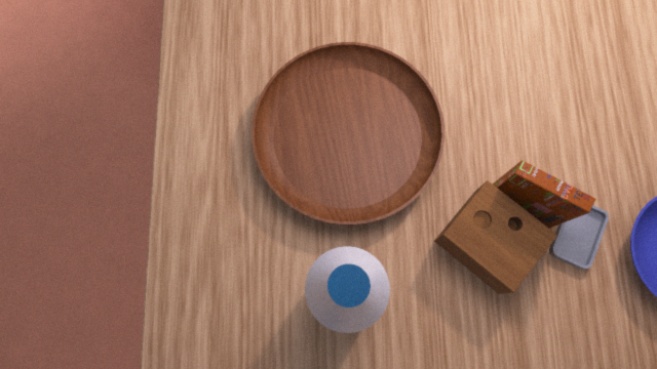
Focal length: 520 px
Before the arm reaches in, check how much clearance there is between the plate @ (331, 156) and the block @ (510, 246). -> Roughly 1.7 inches.
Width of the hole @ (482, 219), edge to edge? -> Roughly 0.7 inches.
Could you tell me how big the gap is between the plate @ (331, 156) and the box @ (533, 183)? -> Roughly 2.5 inches.
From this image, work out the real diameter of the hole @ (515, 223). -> Roughly 0.6 inches.
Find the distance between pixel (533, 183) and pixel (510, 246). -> Roughly 2.8 inches.
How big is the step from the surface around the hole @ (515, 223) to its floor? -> Roughly 0.7 inches.
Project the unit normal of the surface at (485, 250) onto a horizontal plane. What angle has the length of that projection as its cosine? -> Roughly 90°.
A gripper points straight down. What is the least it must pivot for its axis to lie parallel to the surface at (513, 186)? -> Roughly 0°.
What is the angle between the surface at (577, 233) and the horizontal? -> Roughly 0°.
